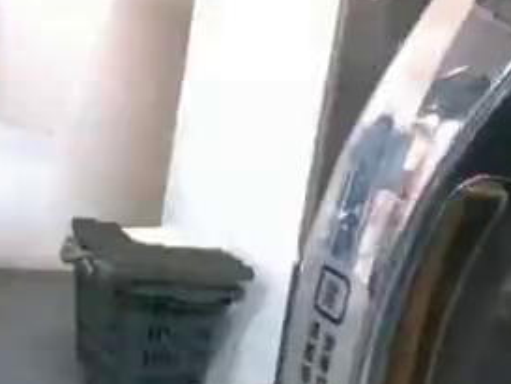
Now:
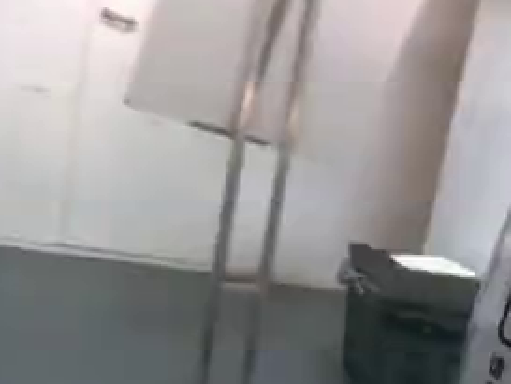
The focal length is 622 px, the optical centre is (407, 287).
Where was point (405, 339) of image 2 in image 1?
[143, 318]
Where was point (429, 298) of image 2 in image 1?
[166, 271]
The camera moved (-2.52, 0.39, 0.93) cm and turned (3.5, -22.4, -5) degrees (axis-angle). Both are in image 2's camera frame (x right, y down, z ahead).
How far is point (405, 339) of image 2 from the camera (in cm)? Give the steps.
Match in image 1: (143, 318)
Lens distortion: small
Corrected for the turn = (143, 318) rotated by (-3.5, 22.4, 5) degrees = (397, 341)
Shift in x = 397 − 405 = -8 px, too small to triangulate
Estimated depth ≈ 167.1 cm
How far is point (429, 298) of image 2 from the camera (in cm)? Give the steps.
Match in image 1: (166, 271)
Lens distortion: small
Corrected for the turn = (166, 271) rotated by (-3.5, 22.4, 5) degrees = (421, 300)
Shift in x = 421 − 429 = -8 px, too small to triangulate
Estimated depth ≈ 167.3 cm
